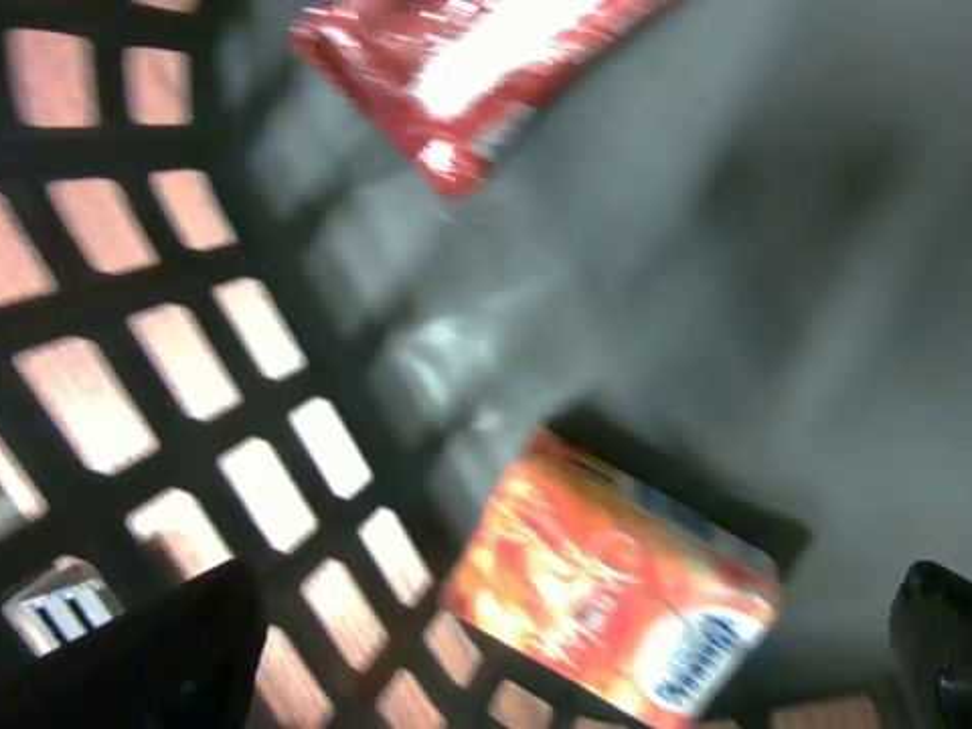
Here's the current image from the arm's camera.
The approach depth from the fingertips to the glossy orange-red packet is about 5cm.
In the left-right direction, the glossy orange-red packet is displaced from the claw by 1cm to the right.
